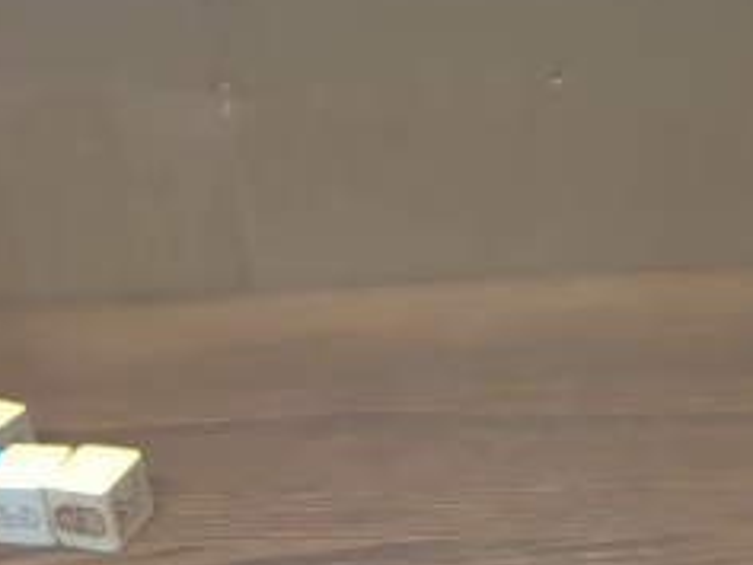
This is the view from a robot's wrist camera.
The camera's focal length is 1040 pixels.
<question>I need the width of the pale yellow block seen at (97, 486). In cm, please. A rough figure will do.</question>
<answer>4</answer>
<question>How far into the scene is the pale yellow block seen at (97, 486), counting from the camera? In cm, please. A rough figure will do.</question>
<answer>41</answer>
